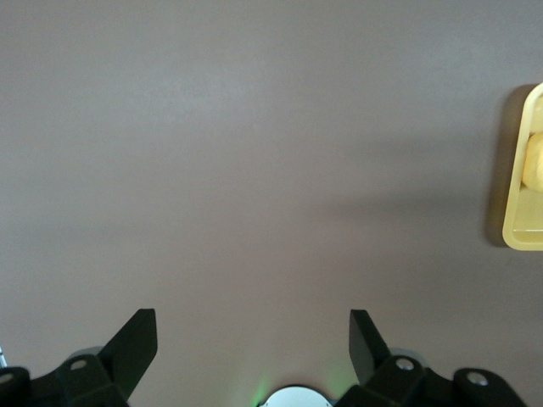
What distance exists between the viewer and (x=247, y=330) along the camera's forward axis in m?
0.65

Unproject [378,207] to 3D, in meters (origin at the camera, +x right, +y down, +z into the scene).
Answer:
(0.178, 0.000, 0.560)

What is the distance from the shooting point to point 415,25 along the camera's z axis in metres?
0.48

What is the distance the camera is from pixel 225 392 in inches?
27.57

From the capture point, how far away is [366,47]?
19.54 inches

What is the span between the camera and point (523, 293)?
573mm

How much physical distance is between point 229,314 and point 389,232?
1.121 feet

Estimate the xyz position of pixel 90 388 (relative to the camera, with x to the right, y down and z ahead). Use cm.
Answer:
(-5.1, 5.1, 9.1)

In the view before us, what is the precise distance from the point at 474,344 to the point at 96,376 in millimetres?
697

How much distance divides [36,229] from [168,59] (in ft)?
1.39

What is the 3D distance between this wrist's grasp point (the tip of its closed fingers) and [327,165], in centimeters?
42.0

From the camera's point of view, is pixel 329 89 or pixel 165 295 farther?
pixel 165 295

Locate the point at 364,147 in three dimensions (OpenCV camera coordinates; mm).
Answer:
(147, -98, 536)

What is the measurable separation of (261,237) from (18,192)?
0.48 meters

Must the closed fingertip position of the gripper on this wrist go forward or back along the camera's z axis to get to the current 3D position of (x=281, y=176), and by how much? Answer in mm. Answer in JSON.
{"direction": "forward", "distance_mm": 399}

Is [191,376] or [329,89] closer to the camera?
[329,89]

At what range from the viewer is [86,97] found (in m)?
0.56

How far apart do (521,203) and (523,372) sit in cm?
33.1

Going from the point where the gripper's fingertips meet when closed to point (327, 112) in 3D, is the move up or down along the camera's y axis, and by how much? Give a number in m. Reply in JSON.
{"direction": "up", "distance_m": 0.214}

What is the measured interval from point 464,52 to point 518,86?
9.7 centimetres

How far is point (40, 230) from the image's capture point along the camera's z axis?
64.1 cm

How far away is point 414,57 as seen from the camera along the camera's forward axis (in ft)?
1.62

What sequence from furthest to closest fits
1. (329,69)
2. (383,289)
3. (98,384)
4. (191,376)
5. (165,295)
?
1. (191,376)
2. (165,295)
3. (383,289)
4. (329,69)
5. (98,384)

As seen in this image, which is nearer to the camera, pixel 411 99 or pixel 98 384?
pixel 98 384

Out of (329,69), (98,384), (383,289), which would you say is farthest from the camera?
(383,289)

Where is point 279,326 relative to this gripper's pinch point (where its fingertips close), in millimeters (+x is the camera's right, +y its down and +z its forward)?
(21, 170, 477)

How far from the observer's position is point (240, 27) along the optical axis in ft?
1.66
